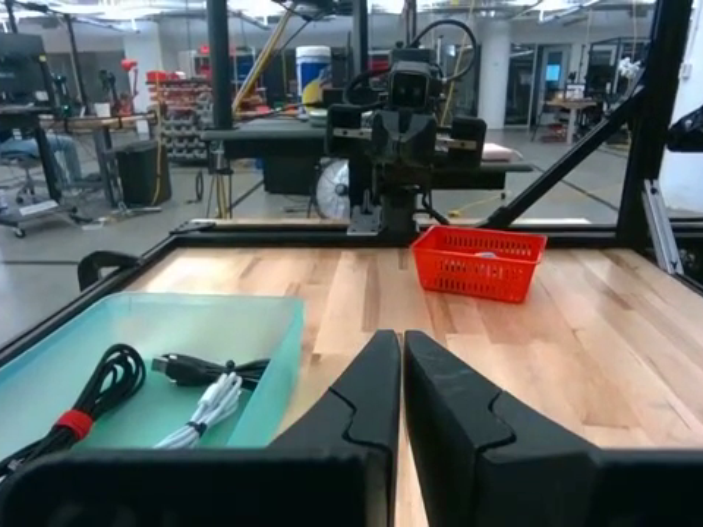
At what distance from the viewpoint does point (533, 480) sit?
0.146 feet

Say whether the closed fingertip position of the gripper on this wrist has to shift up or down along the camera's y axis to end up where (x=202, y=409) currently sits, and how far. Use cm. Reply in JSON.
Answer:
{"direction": "down", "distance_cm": 10.4}

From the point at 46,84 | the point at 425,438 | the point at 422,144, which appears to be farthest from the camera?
the point at 46,84

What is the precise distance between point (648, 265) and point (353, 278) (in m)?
0.468

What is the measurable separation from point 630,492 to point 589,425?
16.42 inches

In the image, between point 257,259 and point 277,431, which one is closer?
point 277,431

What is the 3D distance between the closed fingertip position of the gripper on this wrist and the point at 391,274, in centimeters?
63.2

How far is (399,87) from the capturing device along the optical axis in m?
0.572

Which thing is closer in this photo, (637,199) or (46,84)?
(637,199)

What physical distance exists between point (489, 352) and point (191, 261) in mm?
538

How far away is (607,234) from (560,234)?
8.3 centimetres

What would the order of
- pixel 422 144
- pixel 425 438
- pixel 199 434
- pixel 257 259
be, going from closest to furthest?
pixel 425 438
pixel 199 434
pixel 422 144
pixel 257 259

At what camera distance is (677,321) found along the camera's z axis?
0.570 m

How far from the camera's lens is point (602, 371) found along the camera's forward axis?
0.475 meters

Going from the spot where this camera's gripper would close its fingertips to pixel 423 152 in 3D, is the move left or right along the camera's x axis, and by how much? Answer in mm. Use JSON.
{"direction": "right", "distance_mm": 72}

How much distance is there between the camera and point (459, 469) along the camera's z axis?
2.56 inches

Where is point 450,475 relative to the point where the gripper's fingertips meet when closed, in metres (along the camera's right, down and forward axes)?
(0.003, 0.011, -0.040)

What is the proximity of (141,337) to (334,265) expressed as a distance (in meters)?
0.337

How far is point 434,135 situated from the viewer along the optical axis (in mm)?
541

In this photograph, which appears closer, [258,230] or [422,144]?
[422,144]

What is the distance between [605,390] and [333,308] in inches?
13.06

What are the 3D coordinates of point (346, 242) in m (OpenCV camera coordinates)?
(-0.009, -0.038, 0.859)

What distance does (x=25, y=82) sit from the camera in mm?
3533

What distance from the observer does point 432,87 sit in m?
0.552

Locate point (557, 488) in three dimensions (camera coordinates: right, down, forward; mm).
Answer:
(18, 19, 40)

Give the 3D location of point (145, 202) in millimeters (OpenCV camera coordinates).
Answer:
(-1782, -526, 4119)

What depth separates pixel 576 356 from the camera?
0.502 m
